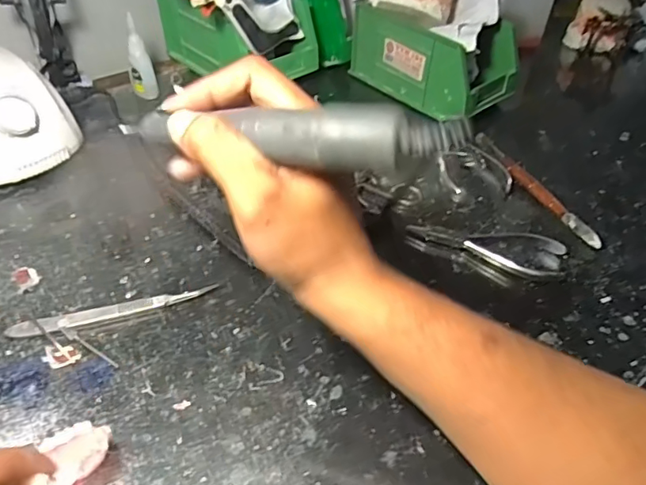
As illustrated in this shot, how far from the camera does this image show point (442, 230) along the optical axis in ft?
1.448

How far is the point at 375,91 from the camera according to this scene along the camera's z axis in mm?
639

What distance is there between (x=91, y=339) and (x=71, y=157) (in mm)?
223

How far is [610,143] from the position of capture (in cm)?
56.8

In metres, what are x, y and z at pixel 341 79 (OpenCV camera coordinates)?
(0.023, -0.198, 0.655)

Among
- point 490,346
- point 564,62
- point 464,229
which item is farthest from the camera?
point 564,62

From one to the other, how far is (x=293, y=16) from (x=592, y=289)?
16.26 inches

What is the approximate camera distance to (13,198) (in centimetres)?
46.7

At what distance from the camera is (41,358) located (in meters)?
0.346

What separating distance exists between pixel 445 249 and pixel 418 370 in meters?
0.194

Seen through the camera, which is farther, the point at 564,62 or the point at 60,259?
the point at 564,62

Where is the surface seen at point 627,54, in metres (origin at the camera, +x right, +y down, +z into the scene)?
(0.445, -0.274, 0.776)

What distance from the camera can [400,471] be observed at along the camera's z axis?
0.998 ft

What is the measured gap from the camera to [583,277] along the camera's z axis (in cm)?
42.2

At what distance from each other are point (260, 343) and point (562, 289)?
234 millimetres

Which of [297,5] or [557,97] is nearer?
[297,5]

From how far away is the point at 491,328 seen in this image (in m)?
0.267

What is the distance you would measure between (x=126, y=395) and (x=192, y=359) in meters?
0.044

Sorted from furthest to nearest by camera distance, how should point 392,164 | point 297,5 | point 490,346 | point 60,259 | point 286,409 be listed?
point 297,5
point 60,259
point 286,409
point 490,346
point 392,164

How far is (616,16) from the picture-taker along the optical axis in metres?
0.702

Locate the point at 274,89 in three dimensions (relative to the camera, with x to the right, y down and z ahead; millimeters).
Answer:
(-23, -74, 264)

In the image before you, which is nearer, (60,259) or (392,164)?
(392,164)

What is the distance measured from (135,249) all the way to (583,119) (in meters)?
0.652
